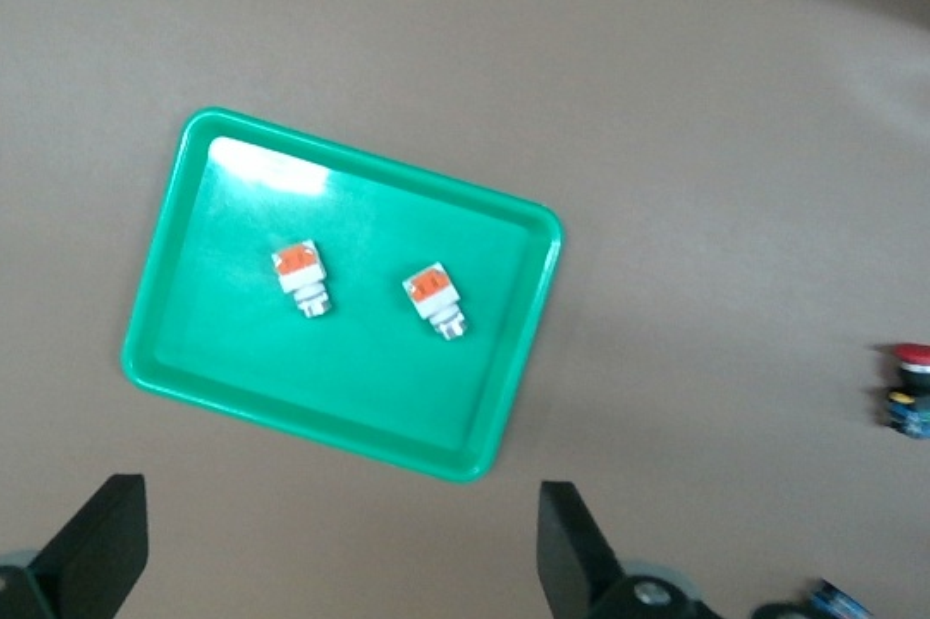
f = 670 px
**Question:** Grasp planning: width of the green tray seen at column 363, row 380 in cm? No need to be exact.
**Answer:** 34

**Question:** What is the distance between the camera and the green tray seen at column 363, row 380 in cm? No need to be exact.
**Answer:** 60

